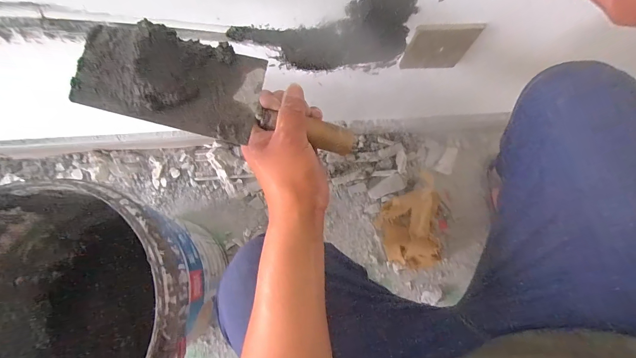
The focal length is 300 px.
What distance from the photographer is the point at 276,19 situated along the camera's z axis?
0.364 m

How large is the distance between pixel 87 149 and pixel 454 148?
0.870 meters

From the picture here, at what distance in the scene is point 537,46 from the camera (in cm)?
50.6

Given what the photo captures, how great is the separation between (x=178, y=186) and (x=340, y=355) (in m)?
0.557

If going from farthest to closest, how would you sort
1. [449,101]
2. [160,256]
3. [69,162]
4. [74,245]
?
1. [69,162]
2. [449,101]
3. [74,245]
4. [160,256]

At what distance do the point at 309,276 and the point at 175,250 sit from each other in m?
0.207

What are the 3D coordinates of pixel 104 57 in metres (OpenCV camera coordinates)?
(-0.177, -0.101, 0.253)

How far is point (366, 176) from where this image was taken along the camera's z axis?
0.711m

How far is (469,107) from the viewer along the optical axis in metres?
0.633

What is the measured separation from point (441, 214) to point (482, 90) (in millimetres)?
288

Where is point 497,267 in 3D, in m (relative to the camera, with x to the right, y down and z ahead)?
(0.225, 0.112, 0.383)

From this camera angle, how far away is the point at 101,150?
2.360ft

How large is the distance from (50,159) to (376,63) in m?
0.760

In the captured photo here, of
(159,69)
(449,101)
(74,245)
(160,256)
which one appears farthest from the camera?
(449,101)

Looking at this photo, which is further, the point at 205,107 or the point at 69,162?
the point at 69,162

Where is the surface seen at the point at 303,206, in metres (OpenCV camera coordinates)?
(-0.013, 0.025, 0.272)

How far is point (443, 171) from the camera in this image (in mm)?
740

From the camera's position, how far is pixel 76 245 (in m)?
0.536

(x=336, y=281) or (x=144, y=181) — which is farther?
(x=144, y=181)

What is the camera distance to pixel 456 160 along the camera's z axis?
29.42 inches

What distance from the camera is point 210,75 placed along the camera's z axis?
10.19 inches

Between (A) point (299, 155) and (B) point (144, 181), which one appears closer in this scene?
(A) point (299, 155)

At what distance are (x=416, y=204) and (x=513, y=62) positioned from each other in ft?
1.062
